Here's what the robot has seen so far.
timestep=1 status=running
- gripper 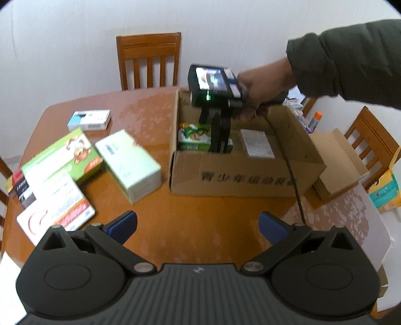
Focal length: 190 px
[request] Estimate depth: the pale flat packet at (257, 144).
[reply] 0.43 metres
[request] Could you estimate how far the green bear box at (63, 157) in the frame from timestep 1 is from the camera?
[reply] 0.27 metres
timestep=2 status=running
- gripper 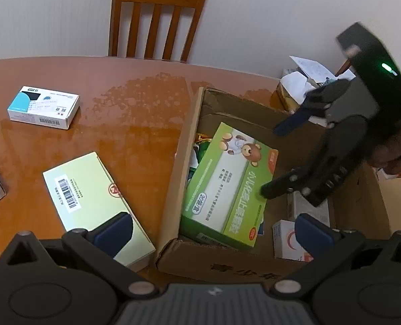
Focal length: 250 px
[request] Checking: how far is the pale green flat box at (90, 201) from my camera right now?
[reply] 0.23 metres
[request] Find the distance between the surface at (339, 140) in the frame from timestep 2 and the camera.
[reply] 0.17 metres
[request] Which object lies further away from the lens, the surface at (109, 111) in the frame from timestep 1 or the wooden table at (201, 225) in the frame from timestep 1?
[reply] the surface at (109, 111) in the frame from timestep 1
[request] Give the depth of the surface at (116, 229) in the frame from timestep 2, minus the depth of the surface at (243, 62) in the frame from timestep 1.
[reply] -1.03 metres
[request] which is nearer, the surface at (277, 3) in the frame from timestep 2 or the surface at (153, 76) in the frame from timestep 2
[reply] the surface at (153, 76) in the frame from timestep 2
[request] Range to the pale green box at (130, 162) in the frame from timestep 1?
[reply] 0.30 metres
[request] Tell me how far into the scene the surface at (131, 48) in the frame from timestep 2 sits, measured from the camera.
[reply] 0.91 metres
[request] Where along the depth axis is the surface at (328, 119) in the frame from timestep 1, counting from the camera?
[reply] 1.01 metres
